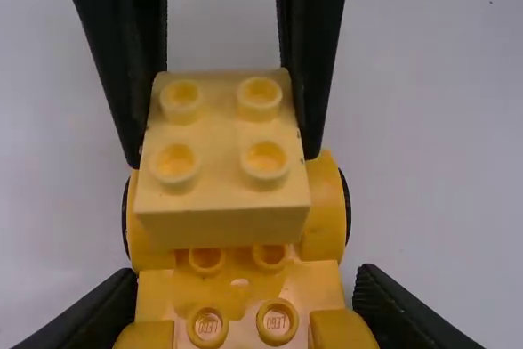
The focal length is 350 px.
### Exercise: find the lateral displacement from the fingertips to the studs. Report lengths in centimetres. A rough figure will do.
Left 1cm

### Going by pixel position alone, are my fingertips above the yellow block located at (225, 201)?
No

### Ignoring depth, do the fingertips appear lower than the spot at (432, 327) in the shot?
No

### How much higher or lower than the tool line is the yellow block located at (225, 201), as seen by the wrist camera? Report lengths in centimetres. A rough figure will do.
Up 4cm

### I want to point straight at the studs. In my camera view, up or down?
Up

